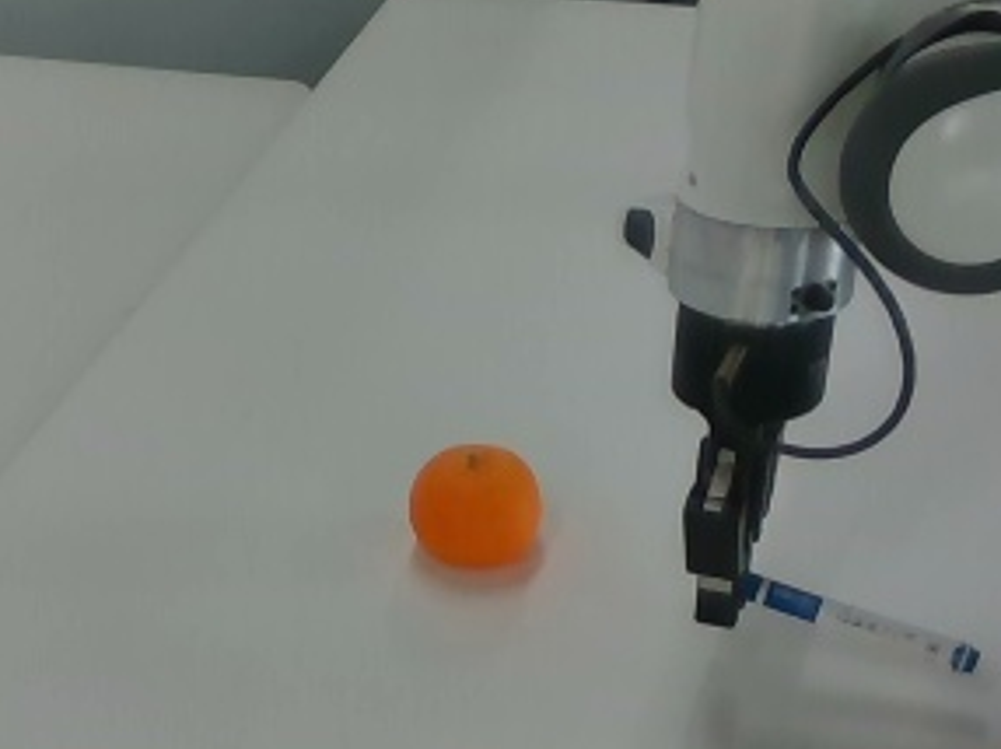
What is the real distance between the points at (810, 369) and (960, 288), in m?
0.131
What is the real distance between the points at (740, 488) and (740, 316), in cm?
8.7
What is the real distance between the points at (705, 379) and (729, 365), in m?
0.015
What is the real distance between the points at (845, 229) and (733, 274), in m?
0.054
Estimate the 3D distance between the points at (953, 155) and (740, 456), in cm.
22.0
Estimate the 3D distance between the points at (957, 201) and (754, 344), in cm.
16.7
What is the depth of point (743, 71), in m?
0.932
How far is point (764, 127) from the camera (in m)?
0.938
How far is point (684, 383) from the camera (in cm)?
102.9
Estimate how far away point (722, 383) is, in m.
1.011
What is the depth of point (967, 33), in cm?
87.5
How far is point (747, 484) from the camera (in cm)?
103.6
